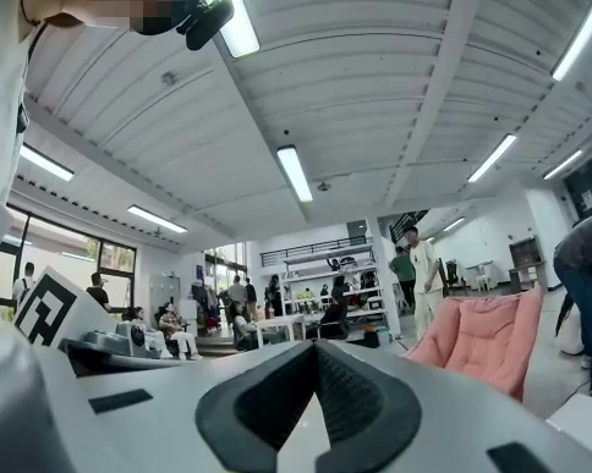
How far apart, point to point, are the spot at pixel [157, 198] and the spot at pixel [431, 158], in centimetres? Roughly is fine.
457 cm
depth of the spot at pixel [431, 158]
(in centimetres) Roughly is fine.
255 cm
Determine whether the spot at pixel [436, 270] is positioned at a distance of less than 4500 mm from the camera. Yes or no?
yes
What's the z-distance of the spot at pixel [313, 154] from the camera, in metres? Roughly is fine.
2.50 m
